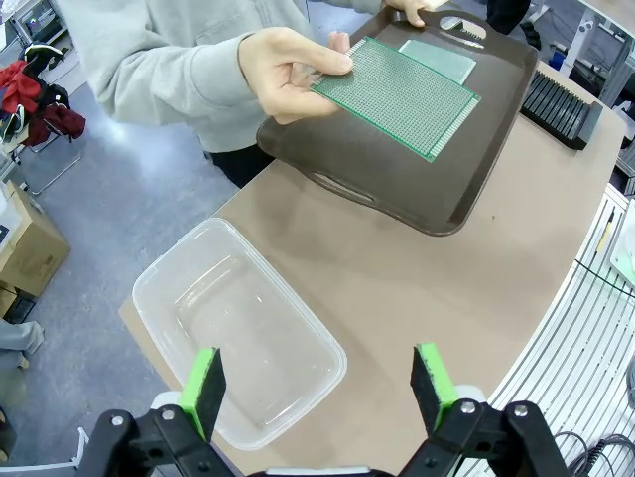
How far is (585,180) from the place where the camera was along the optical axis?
0.625 m

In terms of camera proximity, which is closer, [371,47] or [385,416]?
[371,47]

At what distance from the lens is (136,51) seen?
1.385ft

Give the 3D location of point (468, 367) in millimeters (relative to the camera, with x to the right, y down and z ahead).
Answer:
(242, 201, 518)

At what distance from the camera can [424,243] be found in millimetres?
611

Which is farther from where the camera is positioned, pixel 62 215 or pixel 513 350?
pixel 62 215

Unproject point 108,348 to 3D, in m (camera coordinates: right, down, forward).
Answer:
(-1.010, 0.511, 1.465)

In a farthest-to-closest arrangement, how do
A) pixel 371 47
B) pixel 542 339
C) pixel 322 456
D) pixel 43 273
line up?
1. pixel 43 273
2. pixel 542 339
3. pixel 322 456
4. pixel 371 47

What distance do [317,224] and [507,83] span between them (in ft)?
1.349

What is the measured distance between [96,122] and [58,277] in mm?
1186

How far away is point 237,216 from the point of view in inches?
26.48

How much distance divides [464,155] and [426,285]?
9.16 inches

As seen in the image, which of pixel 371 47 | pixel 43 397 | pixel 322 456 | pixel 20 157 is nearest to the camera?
pixel 371 47

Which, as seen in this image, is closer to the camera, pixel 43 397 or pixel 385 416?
pixel 385 416

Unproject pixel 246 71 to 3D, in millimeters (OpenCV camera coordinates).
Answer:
(-71, -168, 320)

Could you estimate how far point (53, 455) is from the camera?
4.073 ft

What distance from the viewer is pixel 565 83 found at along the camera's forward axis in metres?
0.727

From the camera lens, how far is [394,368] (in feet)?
1.750

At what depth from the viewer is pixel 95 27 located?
0.388 metres

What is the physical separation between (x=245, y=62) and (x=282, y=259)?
374 mm

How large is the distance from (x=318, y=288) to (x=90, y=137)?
2336 millimetres

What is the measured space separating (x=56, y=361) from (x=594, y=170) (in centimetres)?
231.2

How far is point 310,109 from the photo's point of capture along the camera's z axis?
0.317 m
